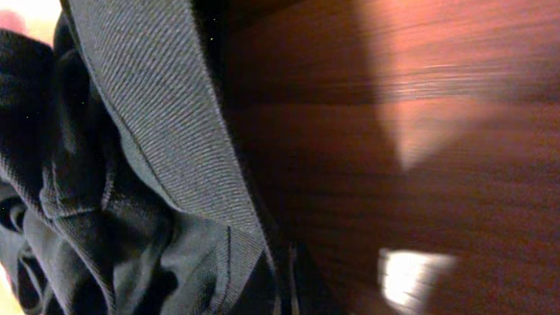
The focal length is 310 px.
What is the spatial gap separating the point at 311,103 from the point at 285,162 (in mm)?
21

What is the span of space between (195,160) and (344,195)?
49mm

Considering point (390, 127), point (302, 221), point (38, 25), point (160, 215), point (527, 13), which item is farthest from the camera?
point (38, 25)

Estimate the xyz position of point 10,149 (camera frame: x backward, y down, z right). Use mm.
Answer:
(-137, -3, -119)

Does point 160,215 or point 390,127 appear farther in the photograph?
point 160,215

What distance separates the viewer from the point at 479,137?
0.203 feet

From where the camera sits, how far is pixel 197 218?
0.130 metres

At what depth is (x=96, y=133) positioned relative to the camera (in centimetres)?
14.2

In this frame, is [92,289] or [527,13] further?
[92,289]

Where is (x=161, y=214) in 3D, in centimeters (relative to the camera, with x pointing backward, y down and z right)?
(-14.1, 2.6, -5.4)

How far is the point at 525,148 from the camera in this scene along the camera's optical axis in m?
0.057

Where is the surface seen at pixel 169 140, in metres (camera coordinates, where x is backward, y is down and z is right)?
(-0.104, -0.006, -0.037)

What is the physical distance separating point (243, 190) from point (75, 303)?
12.9 cm

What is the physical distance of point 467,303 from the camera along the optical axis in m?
0.068

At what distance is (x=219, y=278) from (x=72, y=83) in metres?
0.111

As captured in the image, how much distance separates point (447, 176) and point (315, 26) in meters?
0.051

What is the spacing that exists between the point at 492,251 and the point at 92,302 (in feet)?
0.588

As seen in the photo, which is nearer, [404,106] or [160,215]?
[404,106]

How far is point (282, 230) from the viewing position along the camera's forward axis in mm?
105

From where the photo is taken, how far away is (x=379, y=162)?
0.078 meters

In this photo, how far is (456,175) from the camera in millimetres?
66

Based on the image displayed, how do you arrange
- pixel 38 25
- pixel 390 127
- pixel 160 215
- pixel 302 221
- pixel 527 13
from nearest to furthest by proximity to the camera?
pixel 527 13 < pixel 390 127 < pixel 302 221 < pixel 160 215 < pixel 38 25

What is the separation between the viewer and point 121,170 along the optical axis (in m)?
0.139
